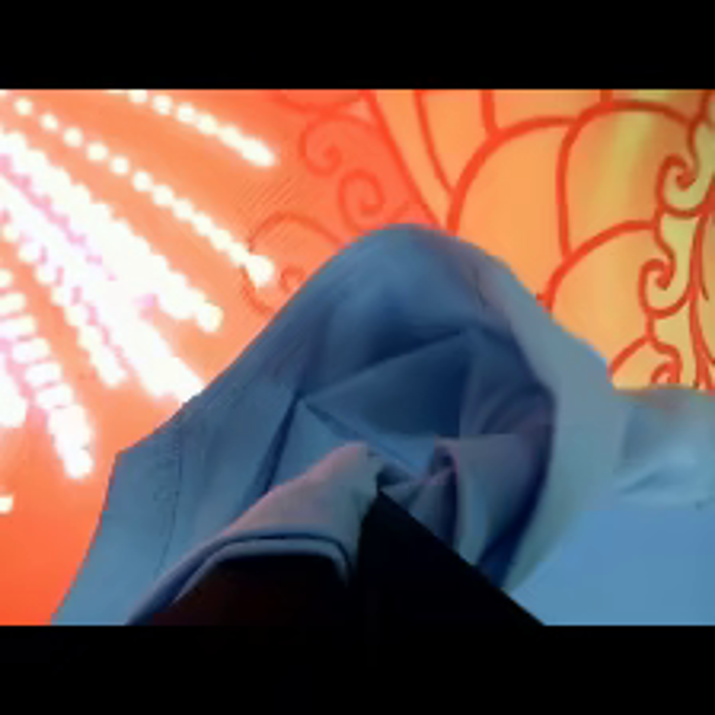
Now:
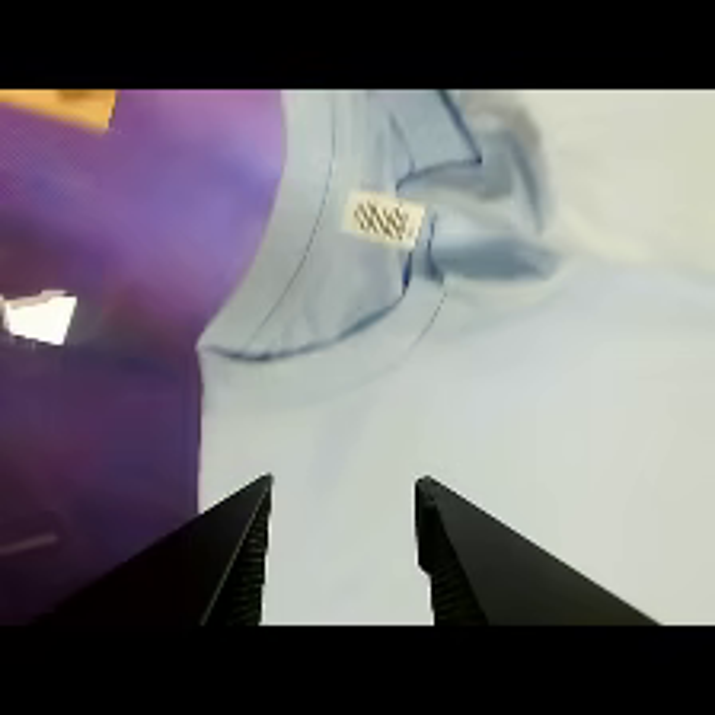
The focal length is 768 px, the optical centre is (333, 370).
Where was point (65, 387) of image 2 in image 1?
out of view
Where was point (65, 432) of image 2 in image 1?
out of view
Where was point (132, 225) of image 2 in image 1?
out of view
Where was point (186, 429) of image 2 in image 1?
out of view
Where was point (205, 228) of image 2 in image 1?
out of view
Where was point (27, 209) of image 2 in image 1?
out of view
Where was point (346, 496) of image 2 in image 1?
out of view
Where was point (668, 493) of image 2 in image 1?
out of view
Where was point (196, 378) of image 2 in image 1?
out of view
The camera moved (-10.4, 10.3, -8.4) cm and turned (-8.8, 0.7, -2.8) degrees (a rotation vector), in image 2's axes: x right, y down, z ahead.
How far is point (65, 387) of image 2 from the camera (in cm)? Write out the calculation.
Same point in image 1: out of view, so can't triangulate
Depth ≈ 31.8 cm
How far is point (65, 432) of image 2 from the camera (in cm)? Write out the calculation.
Same point in image 1: out of view, so can't triangulate
Depth ≈ 32.3 cm
